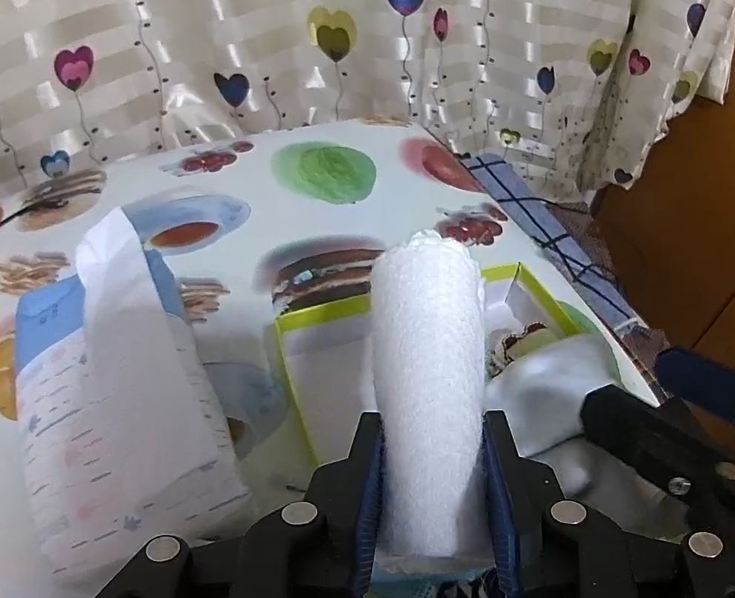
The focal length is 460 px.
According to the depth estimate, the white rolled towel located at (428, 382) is 10.9 cm from the camera.
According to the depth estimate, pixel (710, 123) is 63.5 cm from the camera.
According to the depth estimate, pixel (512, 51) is 59.0 cm from the camera.
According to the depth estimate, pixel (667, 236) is 80.2 cm from the camera.
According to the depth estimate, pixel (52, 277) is 27.3 cm from the camera.
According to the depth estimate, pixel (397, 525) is 9.6 cm from the camera.
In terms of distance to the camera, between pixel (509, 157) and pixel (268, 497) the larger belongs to pixel (509, 157).
